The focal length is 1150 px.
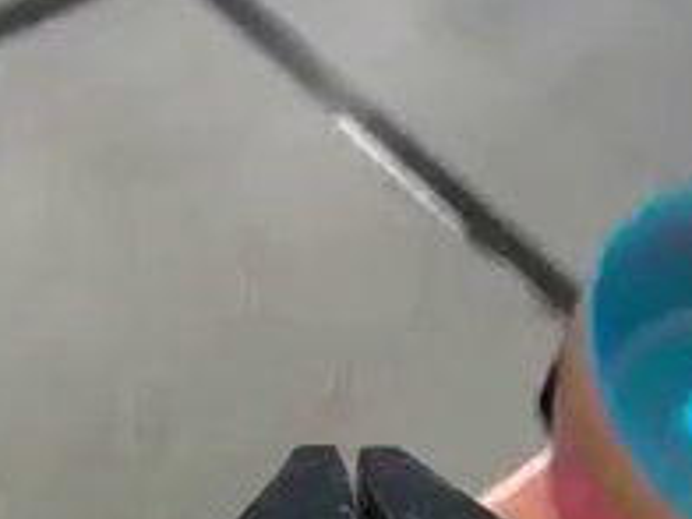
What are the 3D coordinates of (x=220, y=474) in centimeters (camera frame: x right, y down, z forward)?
(-15.7, 26.7, 139.9)

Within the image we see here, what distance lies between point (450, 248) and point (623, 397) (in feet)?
4.570

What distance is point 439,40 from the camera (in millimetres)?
1963

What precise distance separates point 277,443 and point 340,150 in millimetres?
532

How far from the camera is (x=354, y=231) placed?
1.677 metres

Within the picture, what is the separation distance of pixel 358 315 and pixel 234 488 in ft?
1.043

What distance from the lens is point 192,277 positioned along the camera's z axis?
159.1 cm

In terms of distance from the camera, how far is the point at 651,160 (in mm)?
1837

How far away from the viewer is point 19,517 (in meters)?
1.331

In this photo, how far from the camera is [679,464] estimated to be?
286 mm

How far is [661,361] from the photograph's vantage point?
0.298m

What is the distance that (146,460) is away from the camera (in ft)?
4.596

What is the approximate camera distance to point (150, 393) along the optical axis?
4.801 feet

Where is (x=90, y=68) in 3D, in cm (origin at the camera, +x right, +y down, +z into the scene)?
(-41.8, -30.9, 184.1)

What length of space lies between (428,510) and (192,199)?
1615 millimetres

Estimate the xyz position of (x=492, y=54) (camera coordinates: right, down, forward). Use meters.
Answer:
(0.240, -0.340, 1.952)

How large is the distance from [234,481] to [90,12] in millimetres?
925

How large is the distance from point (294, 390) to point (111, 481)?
0.269 metres
